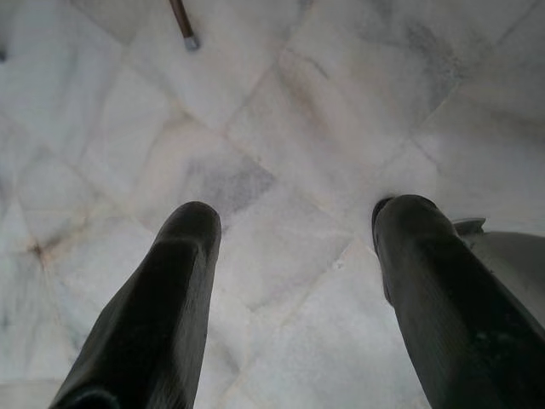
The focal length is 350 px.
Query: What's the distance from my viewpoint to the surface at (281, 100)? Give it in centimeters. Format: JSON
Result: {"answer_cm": 60.7}
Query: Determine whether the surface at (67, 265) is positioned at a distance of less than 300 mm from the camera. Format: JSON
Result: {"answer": false}
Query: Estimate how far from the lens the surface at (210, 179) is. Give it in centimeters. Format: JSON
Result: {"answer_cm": 64.5}
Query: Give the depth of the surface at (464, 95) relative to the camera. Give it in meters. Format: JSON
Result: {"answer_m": 0.552}
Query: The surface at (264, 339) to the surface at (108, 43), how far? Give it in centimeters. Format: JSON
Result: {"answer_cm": 65.0}
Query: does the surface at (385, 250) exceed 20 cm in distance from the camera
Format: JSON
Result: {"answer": false}
